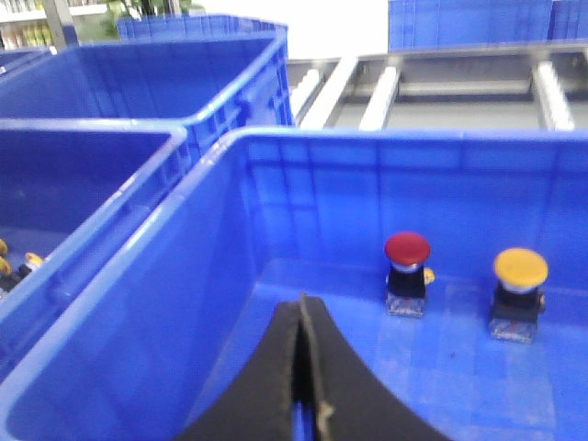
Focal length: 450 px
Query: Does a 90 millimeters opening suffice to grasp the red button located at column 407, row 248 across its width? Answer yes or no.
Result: Yes.
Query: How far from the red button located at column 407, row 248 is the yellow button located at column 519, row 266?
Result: 87 millimeters.
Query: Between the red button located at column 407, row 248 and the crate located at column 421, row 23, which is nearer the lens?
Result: The red button.
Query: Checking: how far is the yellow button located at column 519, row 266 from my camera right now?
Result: 361 millimeters.
